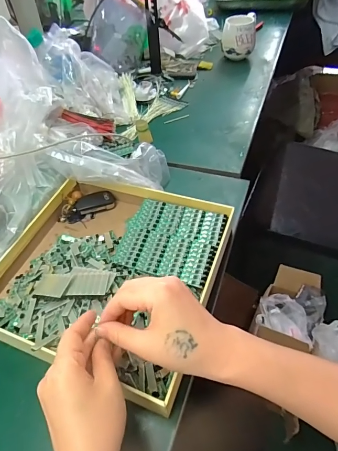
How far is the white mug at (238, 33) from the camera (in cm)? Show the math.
Edges: (238, 14), (238, 60)
Physical size ≈ 12.7 cm
Size in the image = 60 − 14 = 46 px
Focal length ≈ 330 px
Depth = focal length × physical size / size in the image = 330 × 12.7 / 46 = 91.1 cm
